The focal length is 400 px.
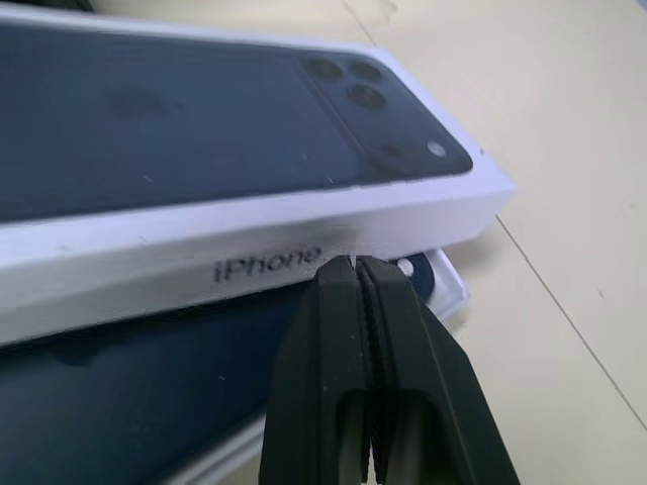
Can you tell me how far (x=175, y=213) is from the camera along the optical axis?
89 millimetres

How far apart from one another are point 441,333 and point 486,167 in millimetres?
100

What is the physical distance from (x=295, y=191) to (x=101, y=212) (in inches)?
1.79

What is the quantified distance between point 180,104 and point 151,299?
0.183 feet

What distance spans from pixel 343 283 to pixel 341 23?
0.782 feet

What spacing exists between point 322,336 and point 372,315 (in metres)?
0.010

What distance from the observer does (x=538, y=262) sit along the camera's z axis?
20.9 cm

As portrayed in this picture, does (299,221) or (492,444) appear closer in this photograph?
(492,444)

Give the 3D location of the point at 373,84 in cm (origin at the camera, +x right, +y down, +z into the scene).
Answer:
(2.2, -6.4, 16.2)

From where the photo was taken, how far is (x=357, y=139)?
0.131m

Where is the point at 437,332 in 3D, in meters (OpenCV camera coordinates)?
(0.020, 0.016, 0.068)

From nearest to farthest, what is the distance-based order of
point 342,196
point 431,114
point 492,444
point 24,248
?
point 492,444 → point 24,248 → point 342,196 → point 431,114

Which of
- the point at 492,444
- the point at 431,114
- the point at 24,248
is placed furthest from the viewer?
the point at 431,114

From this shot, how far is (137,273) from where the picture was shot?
89mm

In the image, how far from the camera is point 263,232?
96 mm

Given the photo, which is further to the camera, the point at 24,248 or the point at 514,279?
the point at 514,279

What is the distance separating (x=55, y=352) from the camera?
96mm

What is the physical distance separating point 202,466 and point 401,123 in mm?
127

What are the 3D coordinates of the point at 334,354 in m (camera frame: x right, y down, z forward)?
(0.002, 0.018, 0.062)

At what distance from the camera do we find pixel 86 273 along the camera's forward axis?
8.3 cm

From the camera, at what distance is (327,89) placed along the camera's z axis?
147mm

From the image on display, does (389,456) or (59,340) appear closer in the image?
(389,456)

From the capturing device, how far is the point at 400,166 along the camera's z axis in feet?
0.424
